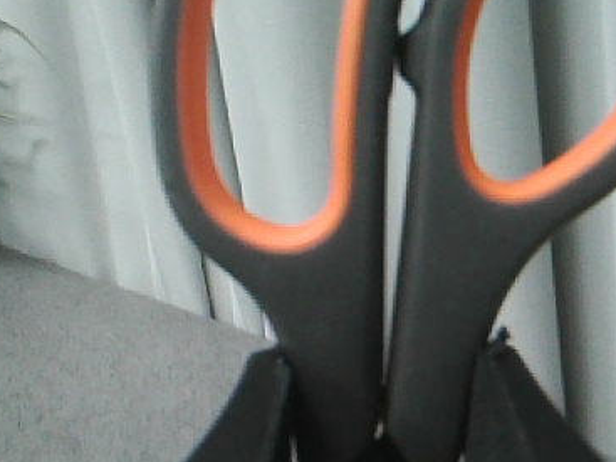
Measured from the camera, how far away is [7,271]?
894mm

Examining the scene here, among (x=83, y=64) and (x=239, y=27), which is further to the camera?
(x=83, y=64)

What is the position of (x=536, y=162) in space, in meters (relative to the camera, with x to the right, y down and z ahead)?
(0.133, -0.040, 0.469)

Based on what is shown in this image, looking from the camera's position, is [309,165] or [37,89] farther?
[37,89]

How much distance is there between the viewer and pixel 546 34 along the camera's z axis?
45.6 cm

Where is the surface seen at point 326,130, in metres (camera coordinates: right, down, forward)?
(0.013, -0.073, 0.591)

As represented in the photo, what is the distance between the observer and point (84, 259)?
0.880 meters

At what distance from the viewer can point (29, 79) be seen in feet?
2.743

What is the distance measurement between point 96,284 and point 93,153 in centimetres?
12.7

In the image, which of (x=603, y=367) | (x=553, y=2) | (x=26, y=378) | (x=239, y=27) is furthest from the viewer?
(x=26, y=378)

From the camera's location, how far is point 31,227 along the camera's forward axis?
0.938 meters

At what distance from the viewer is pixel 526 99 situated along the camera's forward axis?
0.459 m

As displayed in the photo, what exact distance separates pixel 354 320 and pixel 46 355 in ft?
2.078

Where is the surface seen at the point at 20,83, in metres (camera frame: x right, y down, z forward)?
(-0.284, -0.148, 0.848)

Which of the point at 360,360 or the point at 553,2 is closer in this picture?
the point at 360,360

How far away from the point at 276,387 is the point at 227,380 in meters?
0.527

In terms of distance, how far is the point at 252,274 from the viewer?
11.0 cm

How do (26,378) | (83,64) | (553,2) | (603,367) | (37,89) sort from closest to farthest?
(553,2)
(603,367)
(26,378)
(83,64)
(37,89)

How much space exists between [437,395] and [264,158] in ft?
1.697

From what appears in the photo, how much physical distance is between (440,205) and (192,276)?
0.650 meters

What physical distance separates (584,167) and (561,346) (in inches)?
16.66

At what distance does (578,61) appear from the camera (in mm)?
451

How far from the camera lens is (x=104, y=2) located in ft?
2.219
